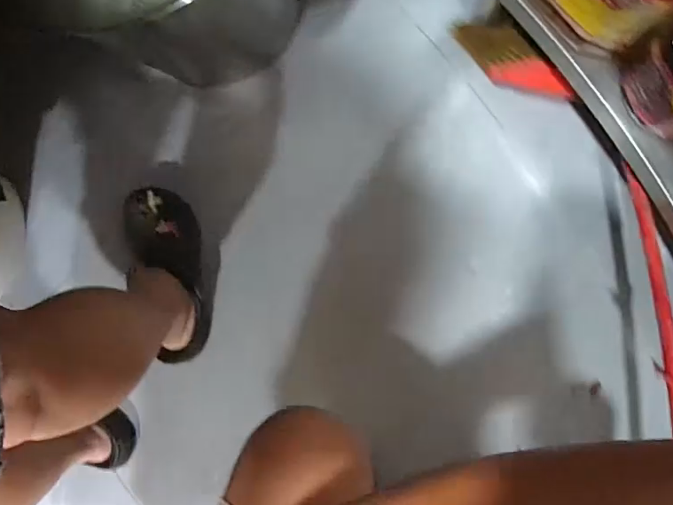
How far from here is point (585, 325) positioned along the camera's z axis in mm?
720

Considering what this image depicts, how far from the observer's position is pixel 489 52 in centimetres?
70.2

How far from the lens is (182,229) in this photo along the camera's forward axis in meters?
0.74

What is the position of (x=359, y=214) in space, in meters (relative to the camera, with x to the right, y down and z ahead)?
(0.031, -0.053, 0.760)

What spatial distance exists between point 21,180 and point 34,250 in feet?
0.40

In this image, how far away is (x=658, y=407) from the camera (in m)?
0.70

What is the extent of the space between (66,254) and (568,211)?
0.77 m

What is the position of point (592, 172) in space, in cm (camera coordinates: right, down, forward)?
(36.3, -13.1, 72.3)

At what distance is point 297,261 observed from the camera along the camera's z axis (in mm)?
756

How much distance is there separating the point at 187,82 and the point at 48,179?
0.28 meters

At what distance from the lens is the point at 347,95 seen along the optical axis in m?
0.77

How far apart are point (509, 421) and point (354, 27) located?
61.6cm

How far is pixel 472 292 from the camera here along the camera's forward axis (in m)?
0.74

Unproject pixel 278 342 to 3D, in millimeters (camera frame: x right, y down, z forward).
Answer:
(-81, 124, 753)

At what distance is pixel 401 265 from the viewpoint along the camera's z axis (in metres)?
0.75

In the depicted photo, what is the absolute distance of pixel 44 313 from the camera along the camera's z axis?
1.366ft
